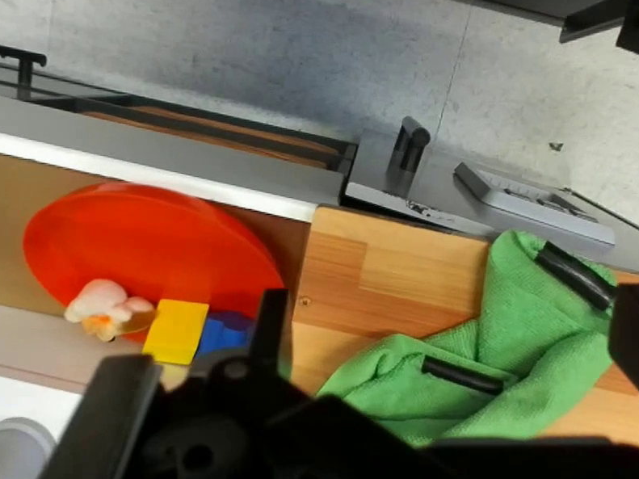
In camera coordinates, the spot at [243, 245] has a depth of 16.8 inches.
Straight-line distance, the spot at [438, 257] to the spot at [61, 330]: 12.4 inches.
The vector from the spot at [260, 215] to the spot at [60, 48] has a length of 30.1 inches.
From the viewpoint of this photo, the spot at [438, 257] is 14.3 inches away.
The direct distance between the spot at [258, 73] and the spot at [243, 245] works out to 24.4 inches.
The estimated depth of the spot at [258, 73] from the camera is 38.6 inches.
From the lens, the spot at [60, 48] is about 40.0 inches away.
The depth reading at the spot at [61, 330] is 19.4 inches.
